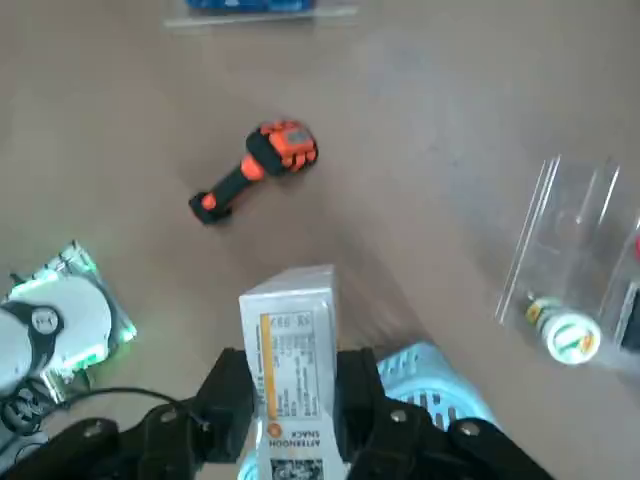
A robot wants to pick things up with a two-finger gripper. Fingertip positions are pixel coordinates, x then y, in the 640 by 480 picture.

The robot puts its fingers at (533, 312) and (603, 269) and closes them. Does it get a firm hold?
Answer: No

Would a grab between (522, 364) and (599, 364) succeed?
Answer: No

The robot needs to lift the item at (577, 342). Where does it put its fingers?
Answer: [[537, 350], [591, 308]]

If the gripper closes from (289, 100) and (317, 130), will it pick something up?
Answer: No

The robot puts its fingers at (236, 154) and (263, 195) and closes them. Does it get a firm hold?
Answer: Yes

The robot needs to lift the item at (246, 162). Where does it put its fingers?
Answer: [[240, 157], [260, 190]]

